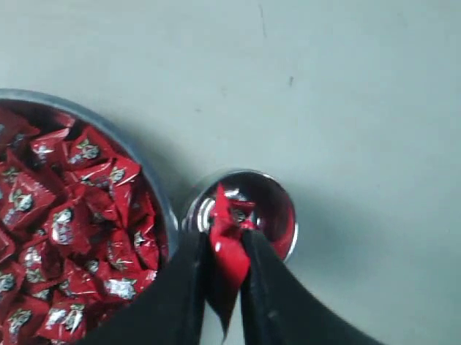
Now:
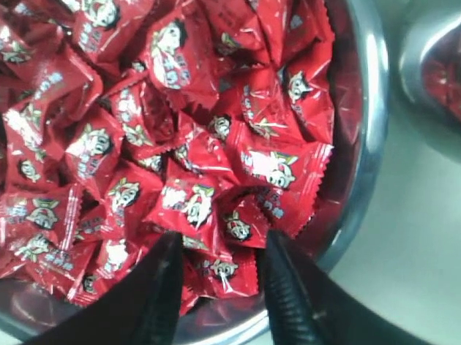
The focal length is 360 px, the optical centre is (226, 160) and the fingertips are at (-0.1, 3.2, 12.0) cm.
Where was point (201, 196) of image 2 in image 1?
[76, 310]
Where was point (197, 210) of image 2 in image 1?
[73, 320]
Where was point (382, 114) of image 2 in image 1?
[177, 250]
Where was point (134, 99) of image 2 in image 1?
[36, 252]
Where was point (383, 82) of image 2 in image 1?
[176, 235]
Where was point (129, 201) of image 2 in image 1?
[23, 322]
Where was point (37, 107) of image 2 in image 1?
out of view
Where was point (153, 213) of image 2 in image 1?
[41, 328]
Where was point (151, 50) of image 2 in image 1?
[52, 223]
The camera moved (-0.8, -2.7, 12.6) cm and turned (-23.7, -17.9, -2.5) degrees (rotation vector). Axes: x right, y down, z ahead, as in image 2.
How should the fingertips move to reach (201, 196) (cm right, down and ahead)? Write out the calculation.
Same point in image 1: (76, 310)
Lens distortion: small
Without the rotation = (76, 310) rotated by (23.7, 17.9, 2.5) degrees = (201, 144)
Parallax in y = 144 - 196 = -52 px
Pixels from centre = 144 - 160 = -16 px
Depth = (focal length * move down - pixels from centre * move ahead) / parallax = (360 * (-2.7) - (-16) * 12.6) / (-52) = (-972 - (-201.6)) / (-52) = -770.4 / (-52) = 14.8 cm
Right of the camera = (x - centre x) * depth / focal length = (201 - 226) * 14.8 / 360 = -1.0 cm
Down from the camera = (y - centre y) * depth / focal length = (196 - 160) * 14.8 / 360 = 1.5 cm
From the fingertips = (right, down, depth) - fingertips = (-1.0, 1.5, 14.8) - (-0.1, 3.2, 12.0) = (-0.9, -1.7, 2.8) cm
Is that point where the fingertips would close? no
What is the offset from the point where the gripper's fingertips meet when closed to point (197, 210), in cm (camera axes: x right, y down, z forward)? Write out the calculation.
Same point in image 1: (73, 320)
Lens distortion: small
Without the rotation = (73, 320) rotated by (23.7, 17.9, 2.5) degrees = (199, 152)
Parallax in y = 152 - 210 = -58 px
Pixels from centre = 152 - 160 = -8 px
Depth = (focal length * move down - pixels from centre * move ahead) / parallax = (360 * (-2.7) - (-8) * 12.6) / (-58) = (-972 - (-100.8)) / (-58) = -871.2 / (-58) = 15.0 cm
Right of the camera = (x - centre x) * depth / focal length = (197 - 226) * 15.0 / 360 = -1.2 cm
Down from the camera = (y - centre y) * depth / focal length = (210 - 160) * 15.0 / 360 = 2.1 cm
From the fingertips = (right, down, depth) - fingertips = (-1.2, 2.1, 15.0) - (-0.1, 3.2, 12.0) = (-1.1, -1.1, 3.0) cm
Is that point where the fingertips would close? no
